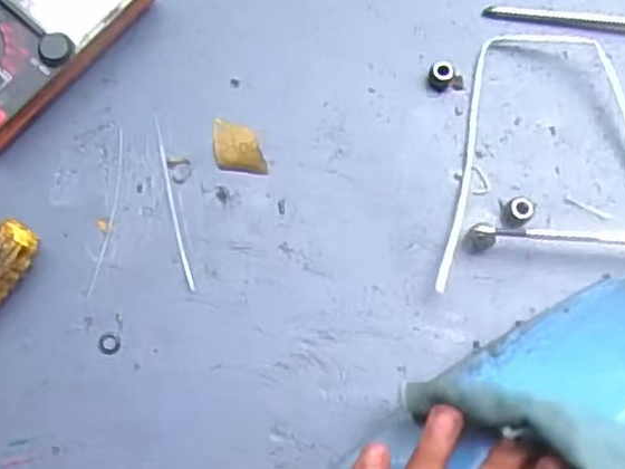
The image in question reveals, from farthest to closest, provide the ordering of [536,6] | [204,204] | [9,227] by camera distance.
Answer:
[536,6] > [204,204] > [9,227]

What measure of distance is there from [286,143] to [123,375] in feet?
0.558

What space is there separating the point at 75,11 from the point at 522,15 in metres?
0.290

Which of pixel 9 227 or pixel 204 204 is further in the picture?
pixel 204 204

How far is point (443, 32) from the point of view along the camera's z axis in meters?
0.499

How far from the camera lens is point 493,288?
17.75 inches

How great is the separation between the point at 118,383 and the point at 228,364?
0.062 m

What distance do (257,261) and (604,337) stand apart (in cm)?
19.2

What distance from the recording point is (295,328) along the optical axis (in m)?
0.434

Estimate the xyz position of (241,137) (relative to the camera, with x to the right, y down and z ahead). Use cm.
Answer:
(-4.3, -5.9, 45.7)

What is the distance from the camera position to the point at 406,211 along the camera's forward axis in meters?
0.461

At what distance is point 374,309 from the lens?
442 mm

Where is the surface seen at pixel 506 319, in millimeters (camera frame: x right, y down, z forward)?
(112, 50, 445)

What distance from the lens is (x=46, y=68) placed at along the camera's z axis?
440 millimetres

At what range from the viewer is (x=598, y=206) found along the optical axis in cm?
47.2

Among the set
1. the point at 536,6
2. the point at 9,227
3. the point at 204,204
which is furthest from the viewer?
the point at 536,6

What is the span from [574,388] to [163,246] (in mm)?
236

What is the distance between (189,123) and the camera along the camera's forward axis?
465 mm

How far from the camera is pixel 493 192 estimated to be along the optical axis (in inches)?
18.43

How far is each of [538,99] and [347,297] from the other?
0.181 meters

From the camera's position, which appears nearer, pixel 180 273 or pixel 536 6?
pixel 180 273

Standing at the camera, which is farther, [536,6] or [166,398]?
[536,6]

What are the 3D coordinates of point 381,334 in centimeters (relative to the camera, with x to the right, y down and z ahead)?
(4.0, 5.8, 43.8)
